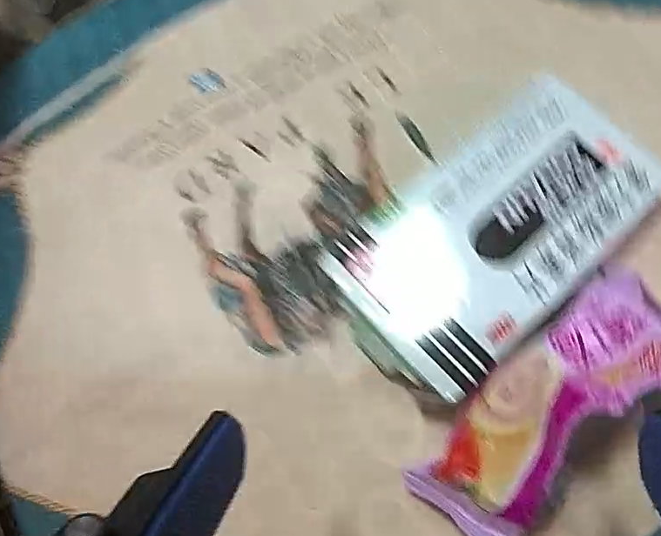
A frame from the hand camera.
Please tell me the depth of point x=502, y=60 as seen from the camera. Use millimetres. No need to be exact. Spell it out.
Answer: Two hundred twenty-nine millimetres
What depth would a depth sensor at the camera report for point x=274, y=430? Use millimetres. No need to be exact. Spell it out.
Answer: One hundred ninety-seven millimetres
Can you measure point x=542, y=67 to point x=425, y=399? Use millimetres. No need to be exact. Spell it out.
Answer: One hundred fifty-nine millimetres
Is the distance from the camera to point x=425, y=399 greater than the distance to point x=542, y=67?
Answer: No
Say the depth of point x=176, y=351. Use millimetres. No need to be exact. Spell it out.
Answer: Two hundred seventeen millimetres
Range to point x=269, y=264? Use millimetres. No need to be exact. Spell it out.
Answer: Two hundred nineteen millimetres
